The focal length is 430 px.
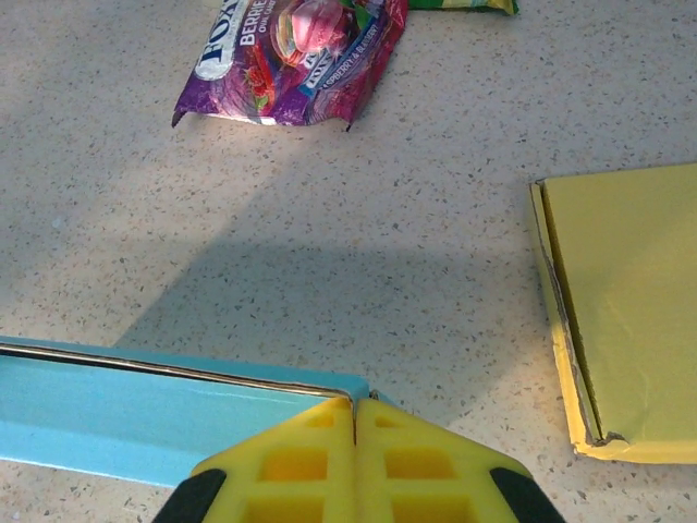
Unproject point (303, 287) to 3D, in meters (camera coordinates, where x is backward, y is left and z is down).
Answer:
(-0.263, 0.029, 0.013)

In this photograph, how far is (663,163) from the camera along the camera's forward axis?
0.833 feet

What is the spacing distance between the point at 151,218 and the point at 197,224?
0.038 meters

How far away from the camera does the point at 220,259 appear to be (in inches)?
11.04

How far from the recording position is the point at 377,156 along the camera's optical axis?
291mm

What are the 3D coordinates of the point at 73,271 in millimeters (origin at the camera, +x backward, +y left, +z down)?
(-297, 195, 4)

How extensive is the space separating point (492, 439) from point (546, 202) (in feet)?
0.414

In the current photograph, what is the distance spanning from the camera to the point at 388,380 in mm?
233

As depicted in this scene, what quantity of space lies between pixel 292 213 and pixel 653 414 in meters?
0.221

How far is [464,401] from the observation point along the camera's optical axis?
22.2 centimetres

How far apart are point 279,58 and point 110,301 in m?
0.203

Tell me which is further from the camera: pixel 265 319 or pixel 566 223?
pixel 265 319

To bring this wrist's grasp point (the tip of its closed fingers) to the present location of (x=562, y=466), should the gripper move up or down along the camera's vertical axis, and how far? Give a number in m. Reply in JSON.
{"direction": "down", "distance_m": 0.062}

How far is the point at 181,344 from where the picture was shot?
0.262 meters

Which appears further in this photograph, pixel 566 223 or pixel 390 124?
pixel 390 124

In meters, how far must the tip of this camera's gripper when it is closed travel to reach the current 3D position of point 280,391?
0.020

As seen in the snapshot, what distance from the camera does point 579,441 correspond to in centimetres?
18.8

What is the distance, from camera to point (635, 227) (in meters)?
0.209

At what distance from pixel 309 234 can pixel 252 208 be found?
48mm

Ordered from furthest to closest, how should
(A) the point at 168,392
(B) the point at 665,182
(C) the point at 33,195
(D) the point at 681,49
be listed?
1. (C) the point at 33,195
2. (D) the point at 681,49
3. (B) the point at 665,182
4. (A) the point at 168,392

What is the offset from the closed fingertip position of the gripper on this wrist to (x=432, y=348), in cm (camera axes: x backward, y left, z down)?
(-14.2, -4.4, 1.1)

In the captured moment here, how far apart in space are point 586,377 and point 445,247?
0.103 metres

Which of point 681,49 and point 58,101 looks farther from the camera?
point 58,101

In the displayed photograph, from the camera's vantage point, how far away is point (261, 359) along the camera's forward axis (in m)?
0.251

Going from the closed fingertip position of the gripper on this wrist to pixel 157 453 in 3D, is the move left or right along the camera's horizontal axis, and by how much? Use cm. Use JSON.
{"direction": "left", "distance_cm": 5.6}

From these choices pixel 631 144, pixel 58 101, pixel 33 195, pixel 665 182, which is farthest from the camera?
pixel 58 101

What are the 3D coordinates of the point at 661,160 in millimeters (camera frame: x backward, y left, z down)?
(-255, -189, -64)
